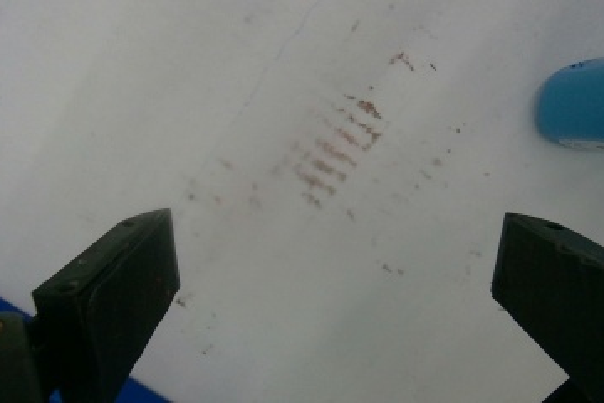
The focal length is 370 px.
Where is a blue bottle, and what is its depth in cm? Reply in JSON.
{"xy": [594, 108], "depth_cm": 17.9}
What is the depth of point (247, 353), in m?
0.267
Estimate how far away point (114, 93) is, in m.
0.222
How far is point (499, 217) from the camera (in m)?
0.249
